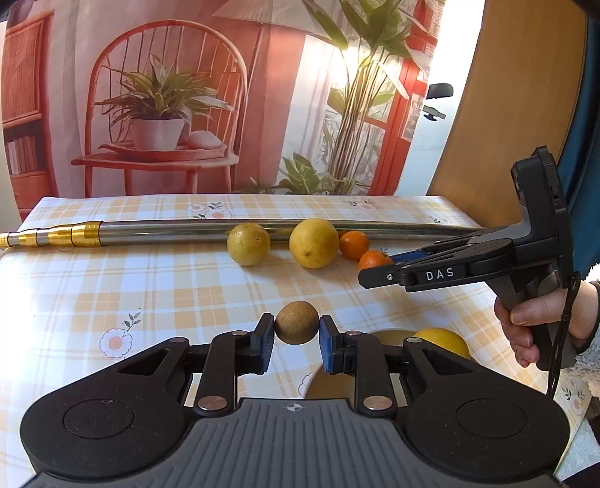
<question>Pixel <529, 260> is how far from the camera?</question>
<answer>144mm.</answer>
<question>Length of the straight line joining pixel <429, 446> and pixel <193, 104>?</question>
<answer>Straight line: 710mm.</answer>
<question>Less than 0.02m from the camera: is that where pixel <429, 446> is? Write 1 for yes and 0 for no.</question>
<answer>0</answer>
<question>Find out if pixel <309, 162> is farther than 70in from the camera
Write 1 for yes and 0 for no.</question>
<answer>0</answer>
